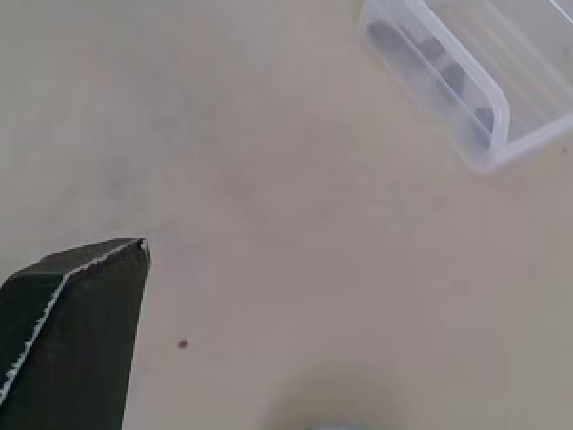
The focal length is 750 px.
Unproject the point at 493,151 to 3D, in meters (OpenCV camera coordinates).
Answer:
(0.084, -0.026, 0.300)

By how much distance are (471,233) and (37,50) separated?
0.19 m

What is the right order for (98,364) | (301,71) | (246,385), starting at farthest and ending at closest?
1. (301,71)
2. (246,385)
3. (98,364)

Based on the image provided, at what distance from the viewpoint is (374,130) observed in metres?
0.32

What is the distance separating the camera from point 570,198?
316 millimetres

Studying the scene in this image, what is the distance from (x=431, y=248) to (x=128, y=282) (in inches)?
8.07

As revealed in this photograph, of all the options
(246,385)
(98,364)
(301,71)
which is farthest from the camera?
(301,71)

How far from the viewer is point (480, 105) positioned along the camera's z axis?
29.6 centimetres

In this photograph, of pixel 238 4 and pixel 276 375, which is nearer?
pixel 276 375

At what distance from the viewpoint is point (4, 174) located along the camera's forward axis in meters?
0.27

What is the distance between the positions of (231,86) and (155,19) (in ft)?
0.15

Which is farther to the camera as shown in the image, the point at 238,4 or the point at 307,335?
the point at 238,4

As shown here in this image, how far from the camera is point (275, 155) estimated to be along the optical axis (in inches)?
11.71

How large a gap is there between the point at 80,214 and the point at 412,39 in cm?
15.3

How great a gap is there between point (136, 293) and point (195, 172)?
0.19 meters

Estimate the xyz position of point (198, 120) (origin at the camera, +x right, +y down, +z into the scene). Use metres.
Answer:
(-0.034, -0.037, 0.298)

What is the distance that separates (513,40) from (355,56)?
81mm

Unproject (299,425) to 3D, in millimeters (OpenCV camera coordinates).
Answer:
(5, 67, 240)

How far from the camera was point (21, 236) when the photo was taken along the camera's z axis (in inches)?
10.07

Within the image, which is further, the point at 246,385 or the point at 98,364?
the point at 246,385

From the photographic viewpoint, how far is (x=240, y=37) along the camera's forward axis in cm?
32.6

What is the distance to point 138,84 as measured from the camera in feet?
0.99

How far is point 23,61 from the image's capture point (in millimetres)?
295
